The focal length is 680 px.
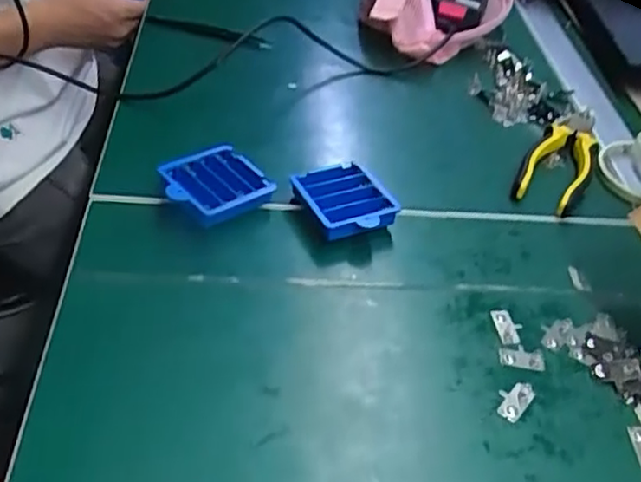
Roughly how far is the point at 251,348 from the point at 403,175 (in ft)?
0.838

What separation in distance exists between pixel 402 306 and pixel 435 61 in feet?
1.144

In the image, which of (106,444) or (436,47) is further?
(436,47)

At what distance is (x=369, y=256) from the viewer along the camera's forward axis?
0.516 meters

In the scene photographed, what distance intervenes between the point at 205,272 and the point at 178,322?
49mm

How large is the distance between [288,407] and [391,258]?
15.6 centimetres

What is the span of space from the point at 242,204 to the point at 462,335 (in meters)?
0.184

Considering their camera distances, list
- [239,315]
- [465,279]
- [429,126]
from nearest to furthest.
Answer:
[239,315] < [465,279] < [429,126]

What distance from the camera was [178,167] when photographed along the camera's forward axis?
0.517 metres

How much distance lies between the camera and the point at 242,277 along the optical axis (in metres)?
0.476

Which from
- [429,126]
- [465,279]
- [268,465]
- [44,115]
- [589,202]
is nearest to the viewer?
[268,465]

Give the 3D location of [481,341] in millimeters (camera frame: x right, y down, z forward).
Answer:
(107, 67, 458)

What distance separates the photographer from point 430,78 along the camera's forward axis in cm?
72.0

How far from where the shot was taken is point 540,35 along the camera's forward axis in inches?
29.82

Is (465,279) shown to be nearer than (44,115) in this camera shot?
Yes

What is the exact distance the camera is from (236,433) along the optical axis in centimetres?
38.4

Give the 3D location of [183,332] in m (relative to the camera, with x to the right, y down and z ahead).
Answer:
(-0.086, 0.057, 0.429)

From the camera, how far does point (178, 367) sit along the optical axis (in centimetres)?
41.0

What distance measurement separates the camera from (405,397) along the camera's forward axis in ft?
1.380

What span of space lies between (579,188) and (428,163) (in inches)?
5.33

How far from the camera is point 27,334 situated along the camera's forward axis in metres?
1.398

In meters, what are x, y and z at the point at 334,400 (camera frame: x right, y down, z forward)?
(0.009, 0.096, 0.410)

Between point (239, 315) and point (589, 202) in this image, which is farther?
point (589, 202)
